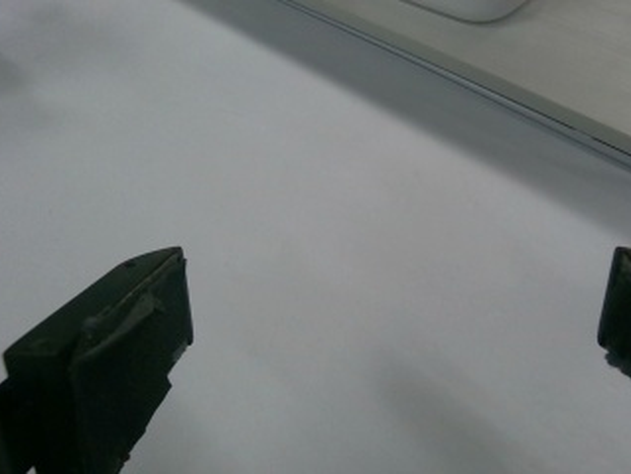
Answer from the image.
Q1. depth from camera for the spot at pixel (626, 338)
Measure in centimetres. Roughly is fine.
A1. The spot at pixel (626, 338) sits about 8cm away.

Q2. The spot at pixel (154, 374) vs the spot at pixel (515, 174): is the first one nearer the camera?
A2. yes

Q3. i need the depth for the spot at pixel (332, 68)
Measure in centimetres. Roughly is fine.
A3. Close to 27cm.

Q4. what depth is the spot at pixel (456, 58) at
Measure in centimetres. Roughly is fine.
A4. Somewhere near 23cm.

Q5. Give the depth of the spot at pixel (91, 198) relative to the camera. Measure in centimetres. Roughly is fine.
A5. I'd estimate 23cm.

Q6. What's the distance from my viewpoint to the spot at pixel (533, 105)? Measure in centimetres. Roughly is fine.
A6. About 21cm.

